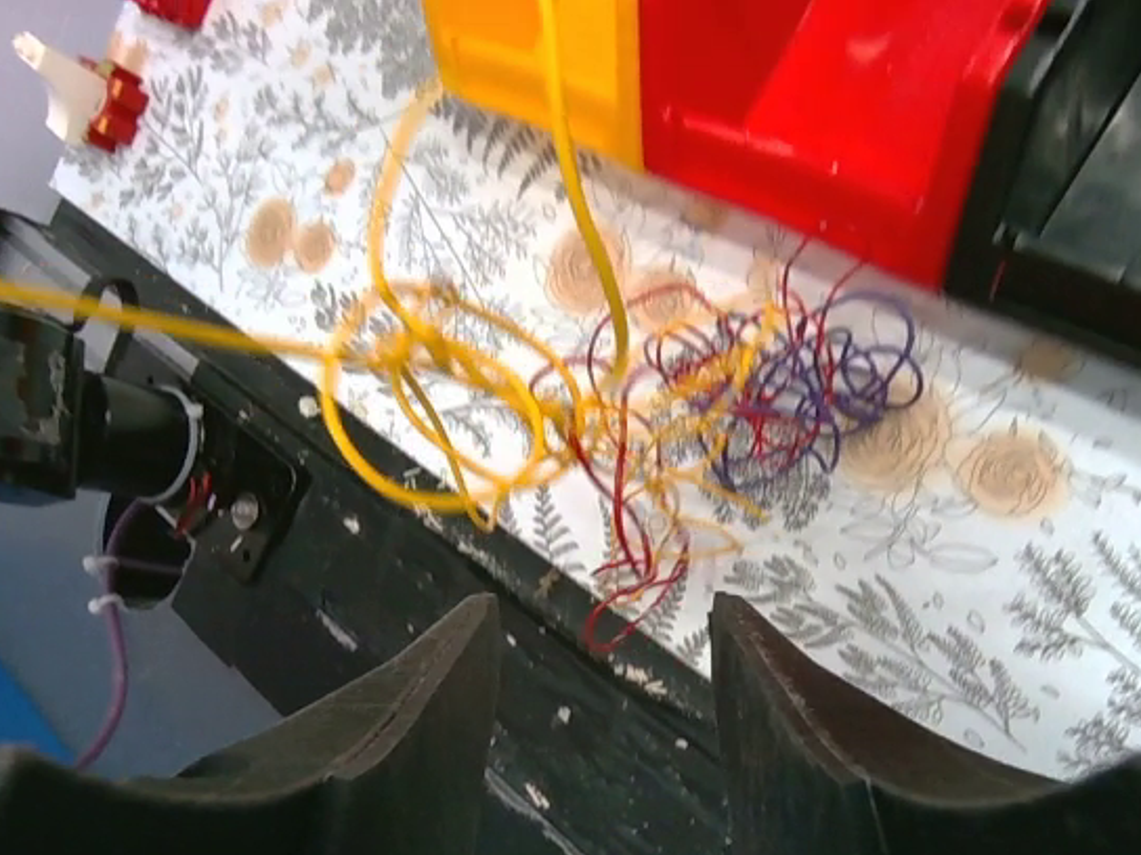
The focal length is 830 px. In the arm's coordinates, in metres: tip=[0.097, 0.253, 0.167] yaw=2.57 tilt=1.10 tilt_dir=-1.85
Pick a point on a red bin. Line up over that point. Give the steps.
Red bin: pixel (842, 105)
Going straight down, the gripper lands at: (834, 627)
Error right in the image ≈ 0.012 m
Error up in the image ≈ 0.190 m
Image right, in the arm's axes = (cos(yaw), sin(yaw)) = (cos(2.57), sin(2.57)) = (-0.841, 0.541)
Image up, in the arm's axes = (-sin(yaw), cos(yaw)) = (-0.541, -0.841)
Move = error right × image right + error up × image up = 0.012 × (-0.841, 0.541) + 0.190 × (-0.541, -0.841) = (-0.113, -0.153) m
New position = tip + move = (0.097, 0.253) + (-0.113, -0.153) = (-0.016, 0.100) m
Length of the move = √((-0.113)² + (-0.153)²) = 0.190 m
Lined up already (within 0.02 m)? 0.190 ≥ 0.02, so no
